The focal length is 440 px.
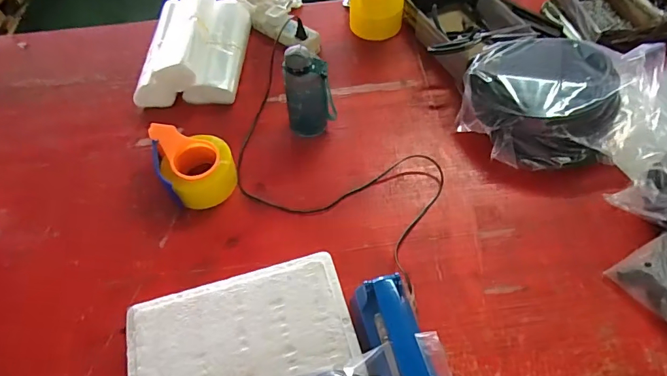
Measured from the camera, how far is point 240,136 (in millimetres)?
792

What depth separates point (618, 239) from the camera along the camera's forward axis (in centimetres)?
65.7

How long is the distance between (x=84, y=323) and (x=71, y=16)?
194.2 cm

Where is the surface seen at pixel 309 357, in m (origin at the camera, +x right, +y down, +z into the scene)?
(-0.029, 0.207, 0.535)

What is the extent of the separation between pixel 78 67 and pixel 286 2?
46.5 centimetres

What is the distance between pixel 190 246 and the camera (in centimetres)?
68.7

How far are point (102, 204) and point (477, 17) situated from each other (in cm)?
83.1

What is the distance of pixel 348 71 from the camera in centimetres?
88.8

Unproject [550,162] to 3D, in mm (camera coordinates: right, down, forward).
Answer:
(366, -44, 737)

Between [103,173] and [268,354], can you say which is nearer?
[268,354]

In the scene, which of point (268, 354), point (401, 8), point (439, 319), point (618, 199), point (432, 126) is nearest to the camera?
point (268, 354)

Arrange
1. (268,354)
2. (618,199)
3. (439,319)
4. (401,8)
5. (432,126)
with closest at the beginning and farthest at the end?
(268,354) → (439,319) → (618,199) → (432,126) → (401,8)

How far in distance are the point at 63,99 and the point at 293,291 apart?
0.62 meters

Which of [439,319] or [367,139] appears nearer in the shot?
[439,319]

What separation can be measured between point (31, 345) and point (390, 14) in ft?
2.76

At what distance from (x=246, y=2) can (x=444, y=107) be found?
1.586 ft

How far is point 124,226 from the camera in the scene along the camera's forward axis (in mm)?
706

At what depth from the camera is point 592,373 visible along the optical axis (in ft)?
1.87

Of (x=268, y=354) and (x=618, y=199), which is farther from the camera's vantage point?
(x=618, y=199)

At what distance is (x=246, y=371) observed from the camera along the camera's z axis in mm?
525

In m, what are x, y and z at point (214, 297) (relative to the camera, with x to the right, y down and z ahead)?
(-0.158, 0.144, 0.578)

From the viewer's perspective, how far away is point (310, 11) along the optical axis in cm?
99.1

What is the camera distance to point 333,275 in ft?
1.95
